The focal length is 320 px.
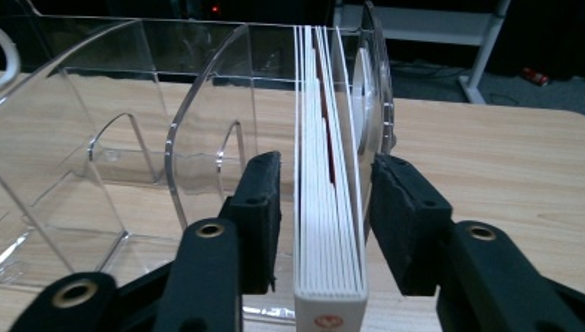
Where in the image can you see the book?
(329, 177)

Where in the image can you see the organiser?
[134, 140]

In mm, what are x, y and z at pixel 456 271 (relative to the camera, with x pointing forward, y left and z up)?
(67, -35, -22)

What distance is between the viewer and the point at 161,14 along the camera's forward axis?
1306mm

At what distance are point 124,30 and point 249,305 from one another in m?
0.194

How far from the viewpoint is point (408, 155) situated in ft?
1.014

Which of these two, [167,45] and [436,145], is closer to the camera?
[167,45]

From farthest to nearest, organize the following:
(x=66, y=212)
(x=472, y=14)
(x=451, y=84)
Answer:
(x=451, y=84) → (x=472, y=14) → (x=66, y=212)

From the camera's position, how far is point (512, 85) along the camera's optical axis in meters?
1.716

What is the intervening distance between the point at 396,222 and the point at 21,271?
10.04 inches

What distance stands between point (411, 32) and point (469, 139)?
1.466 metres

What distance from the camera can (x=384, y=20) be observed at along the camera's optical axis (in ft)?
5.155

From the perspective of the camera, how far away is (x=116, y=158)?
30.5cm

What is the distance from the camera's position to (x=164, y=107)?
272mm

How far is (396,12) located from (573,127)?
4.578 feet

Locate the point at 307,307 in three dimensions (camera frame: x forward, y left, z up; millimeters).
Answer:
(71, -3, -31)

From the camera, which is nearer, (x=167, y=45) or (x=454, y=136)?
(x=167, y=45)

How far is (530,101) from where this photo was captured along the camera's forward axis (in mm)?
1591

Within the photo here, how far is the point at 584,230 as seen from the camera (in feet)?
0.789
